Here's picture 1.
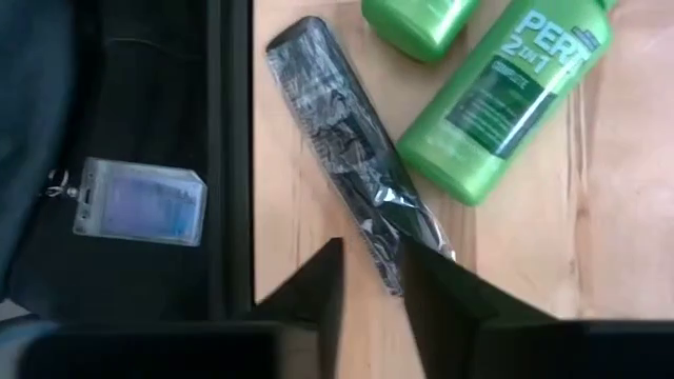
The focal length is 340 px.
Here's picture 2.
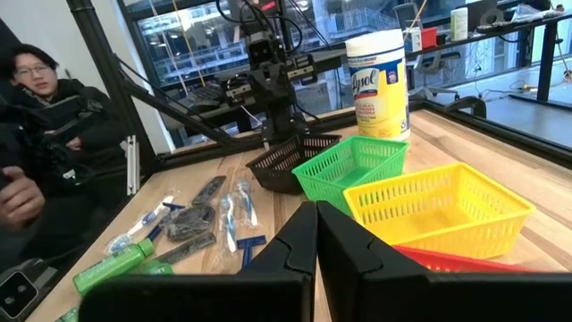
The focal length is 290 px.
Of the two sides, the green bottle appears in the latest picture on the left.
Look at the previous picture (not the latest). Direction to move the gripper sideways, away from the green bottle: left.
